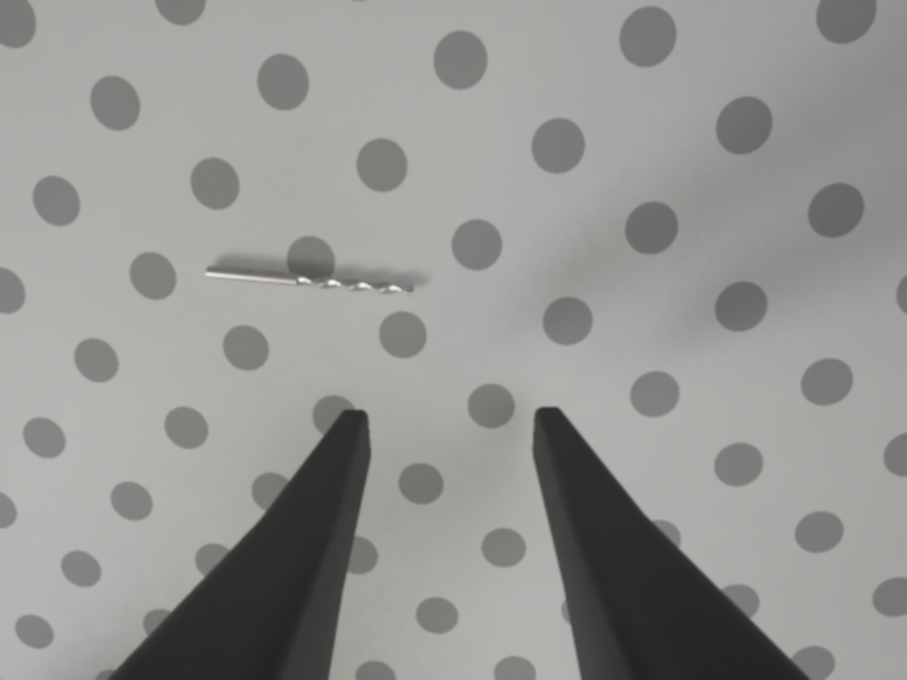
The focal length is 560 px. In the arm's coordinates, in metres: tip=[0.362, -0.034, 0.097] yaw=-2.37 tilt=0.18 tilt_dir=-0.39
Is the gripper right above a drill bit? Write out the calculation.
Drill bit: at (301, 279)
Spot straight below the gripper: (456, 402)
Gap right in the image ≈ -0.047 m
Gap up in the image ≈ 0.040 m
Image right, in the arm's axes = (cos(yaw), sin(yaw)) = (cos(-2.37), sin(-2.37)) = (-0.717, -0.697)
Image up, in the arm's axes = (-sin(yaw), cos(yaw)) = (0.697, -0.717)
Move = gap right × image right + gap up × image up = -0.047 × (-0.717, -0.697) + 0.040 × (0.697, -0.717) = (0.062, 0.004) m
Goal = tip + move = (0.362, -0.034) + (0.062, 0.004) = (0.424, -0.030) m
Distance to move = √(0.062² + 0.004²) = 0.062 m
Lined up (within 0.02 m)? 0.062 ≥ 0.02, so no
